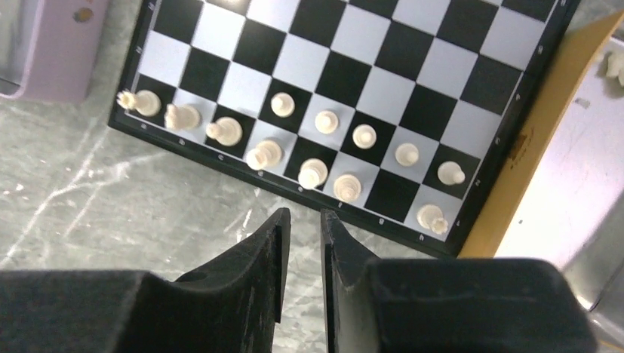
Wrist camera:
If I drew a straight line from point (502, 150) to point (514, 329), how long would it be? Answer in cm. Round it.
In the real scene, point (502, 150) and point (514, 329) are separated by 23 cm, point to point.
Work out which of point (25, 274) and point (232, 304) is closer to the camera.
Of point (232, 304) and point (25, 274), the one nearer the lens is point (25, 274).
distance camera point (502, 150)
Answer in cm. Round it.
Point (502, 150) appears at a camera distance of 22 cm.
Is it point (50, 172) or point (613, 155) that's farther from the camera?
In terms of distance to the camera, between point (50, 172) and point (613, 155) the larger belongs to point (50, 172).
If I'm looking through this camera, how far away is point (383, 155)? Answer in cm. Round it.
Measured from the camera, point (383, 155) is 23 cm away.
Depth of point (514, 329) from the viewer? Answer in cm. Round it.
In camera coordinates, point (514, 329) has a depth of 3 cm.
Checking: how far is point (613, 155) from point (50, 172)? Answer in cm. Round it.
In the real scene, point (613, 155) and point (50, 172) are separated by 44 cm, point to point.
